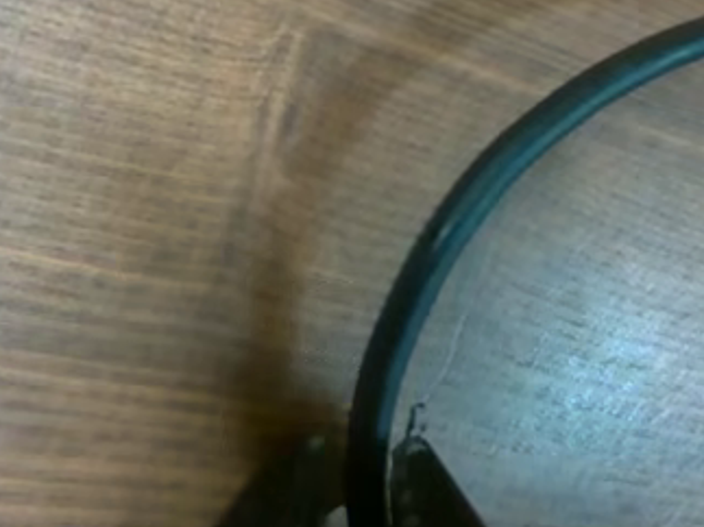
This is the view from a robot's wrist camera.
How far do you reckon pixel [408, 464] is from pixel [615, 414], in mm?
My estimate is 55 millimeters.
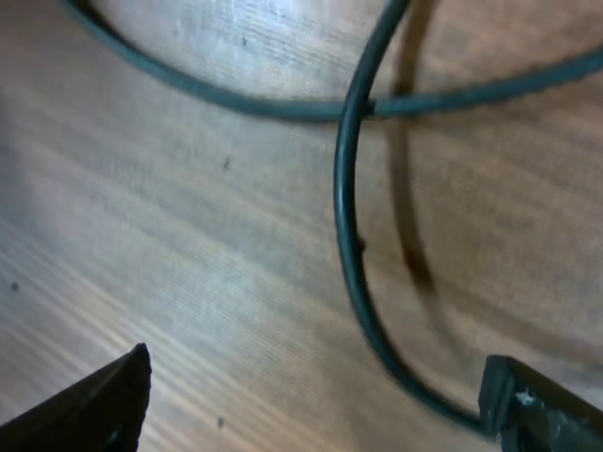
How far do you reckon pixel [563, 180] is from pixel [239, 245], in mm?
My estimate is 101 millimeters.
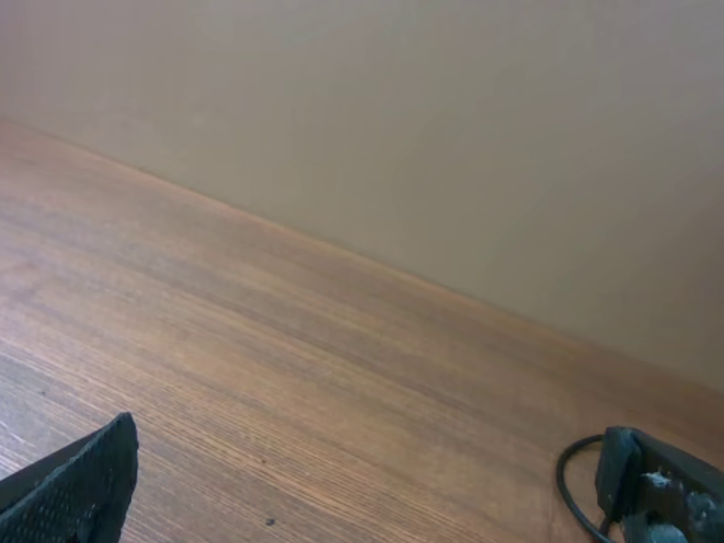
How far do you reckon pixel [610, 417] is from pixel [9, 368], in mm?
My estimate is 502 millimeters.
